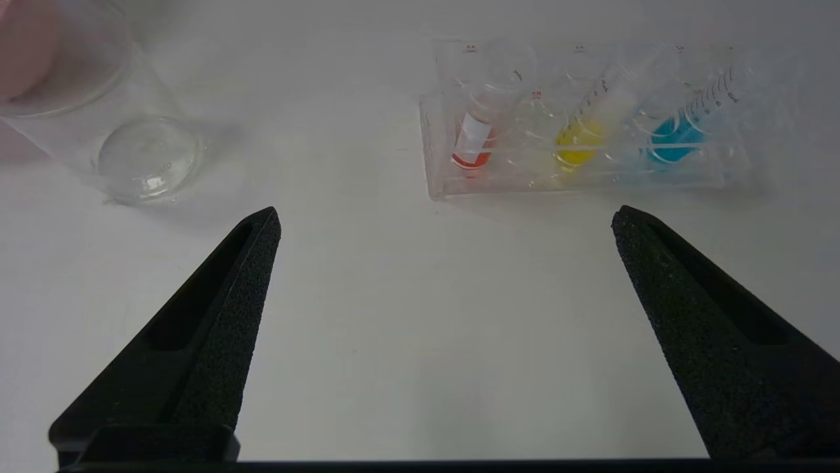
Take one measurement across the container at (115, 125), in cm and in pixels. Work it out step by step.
Actual size ≈ 9.8 cm
Edges: (27, 136), (146, 62)
Size in the image = sqrt((146 - 27)^2 + (136 - 62)^2) = 140 px
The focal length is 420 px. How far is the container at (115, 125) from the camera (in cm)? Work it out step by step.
Distance = focal length * actual size / size in the image = 420 * 9.8 / 140 = 29.4 cm
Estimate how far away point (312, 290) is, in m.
0.284
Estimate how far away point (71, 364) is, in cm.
25.6
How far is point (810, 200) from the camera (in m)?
0.348
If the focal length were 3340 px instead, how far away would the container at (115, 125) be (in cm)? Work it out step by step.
Distance = focal length * actual size / size in the image = 3340 * 9.8 / 140 = 233.8 cm
